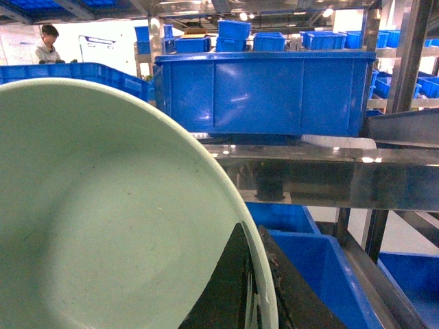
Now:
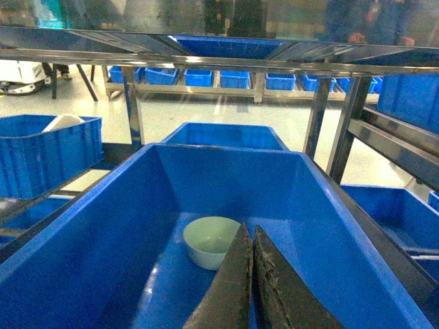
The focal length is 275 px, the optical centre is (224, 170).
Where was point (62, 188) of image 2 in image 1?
hidden
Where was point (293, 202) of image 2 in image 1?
[325, 289]
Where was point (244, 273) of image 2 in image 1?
on the gripper
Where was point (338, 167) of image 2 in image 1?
[374, 240]
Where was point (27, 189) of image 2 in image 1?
hidden
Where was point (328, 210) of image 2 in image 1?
[359, 316]
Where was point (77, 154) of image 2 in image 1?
hidden
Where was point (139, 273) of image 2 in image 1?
out of view
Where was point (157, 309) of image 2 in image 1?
out of view
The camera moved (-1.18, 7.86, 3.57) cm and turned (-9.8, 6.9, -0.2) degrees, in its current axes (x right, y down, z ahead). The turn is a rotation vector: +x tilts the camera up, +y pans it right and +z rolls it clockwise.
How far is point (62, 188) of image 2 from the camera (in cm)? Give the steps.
Match in image 1: hidden, so can't triangulate
Depth by eye: about 85.0 cm
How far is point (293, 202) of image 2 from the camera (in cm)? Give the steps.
Match in image 1: (325, 289)
Lens distortion: small
Without the rotation = (325, 289) rotated by (9.8, -6.9, 0.2) degrees = (284, 234)
Disparity in y = 234 - 202 = 32 px
Pixels from centre = 234 - 170 = 64 px
Depth = (focal length * move down - pixels from centre * move ahead) / disparity = (275 * 7.86 - 64 * 3.57) / 32 = (2161.5 - 228.48) / 32 = 1933.02 / 32 = 60.4 cm
